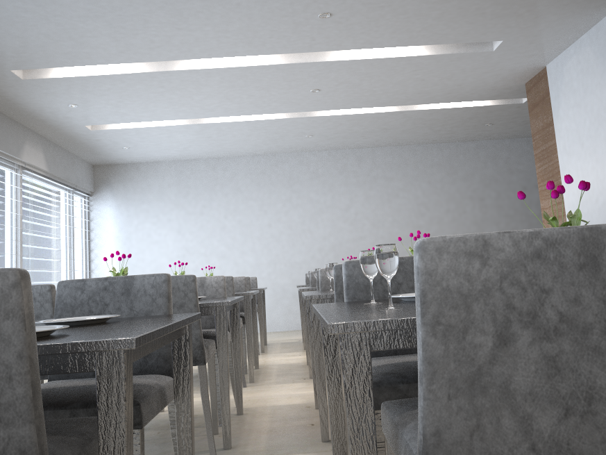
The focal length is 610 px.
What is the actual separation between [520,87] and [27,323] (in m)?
6.21

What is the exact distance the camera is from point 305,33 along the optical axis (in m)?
4.47

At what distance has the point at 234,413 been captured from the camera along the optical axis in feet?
11.3

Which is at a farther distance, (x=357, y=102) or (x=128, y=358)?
(x=357, y=102)

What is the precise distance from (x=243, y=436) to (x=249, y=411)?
0.55m

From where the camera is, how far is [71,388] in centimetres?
168

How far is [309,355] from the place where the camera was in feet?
14.6

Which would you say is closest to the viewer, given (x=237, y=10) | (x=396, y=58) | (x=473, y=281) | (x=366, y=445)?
(x=473, y=281)

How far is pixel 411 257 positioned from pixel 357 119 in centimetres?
528

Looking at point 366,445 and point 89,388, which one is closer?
point 366,445

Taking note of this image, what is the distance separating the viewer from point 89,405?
5.02 ft

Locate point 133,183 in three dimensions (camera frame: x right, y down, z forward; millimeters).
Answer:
(-2417, -626, 8728)

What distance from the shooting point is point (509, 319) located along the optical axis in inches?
34.4

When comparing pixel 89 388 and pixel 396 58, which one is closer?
pixel 89 388

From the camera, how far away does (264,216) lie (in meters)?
8.73

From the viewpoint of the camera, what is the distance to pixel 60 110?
5.96 m

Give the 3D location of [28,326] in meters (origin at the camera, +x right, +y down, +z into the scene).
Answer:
(-0.41, 0.15, 0.93)

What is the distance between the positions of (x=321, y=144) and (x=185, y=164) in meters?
2.00

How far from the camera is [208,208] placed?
8.72m

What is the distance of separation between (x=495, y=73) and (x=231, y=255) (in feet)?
14.6

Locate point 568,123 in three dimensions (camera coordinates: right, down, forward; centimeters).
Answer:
(231, -91, 530)

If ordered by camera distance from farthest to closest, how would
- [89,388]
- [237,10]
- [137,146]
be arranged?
[137,146], [237,10], [89,388]

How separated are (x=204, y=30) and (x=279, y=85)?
4.82 ft
